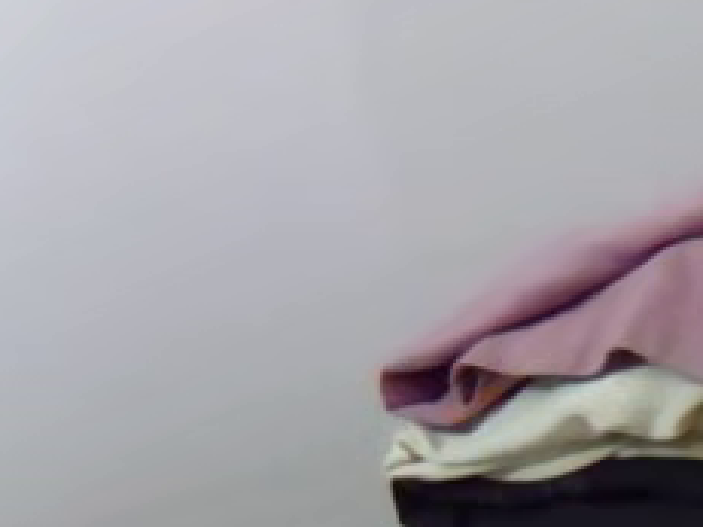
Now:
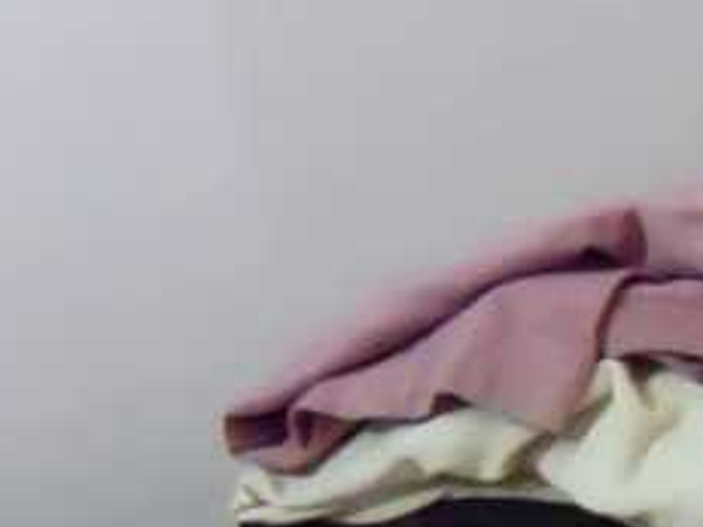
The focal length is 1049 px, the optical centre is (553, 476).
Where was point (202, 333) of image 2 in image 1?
[349, 292]
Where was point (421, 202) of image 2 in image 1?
[572, 166]
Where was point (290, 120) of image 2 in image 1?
[440, 82]
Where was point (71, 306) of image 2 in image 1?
[215, 263]
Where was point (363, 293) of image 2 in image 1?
[513, 256]
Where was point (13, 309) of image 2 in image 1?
[156, 265]
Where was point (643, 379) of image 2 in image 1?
out of view
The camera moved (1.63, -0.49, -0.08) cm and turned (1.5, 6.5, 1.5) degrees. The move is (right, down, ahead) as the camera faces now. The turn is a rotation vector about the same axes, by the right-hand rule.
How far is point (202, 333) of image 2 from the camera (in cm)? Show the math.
Match in image 1: (349, 292)
Lens distortion: too large to triangulate
Estimated depth ≈ 60.3 cm
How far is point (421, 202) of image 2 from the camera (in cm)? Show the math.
Match in image 1: (572, 166)
Lens distortion: too large to triangulate
Estimated depth ≈ 61.0 cm
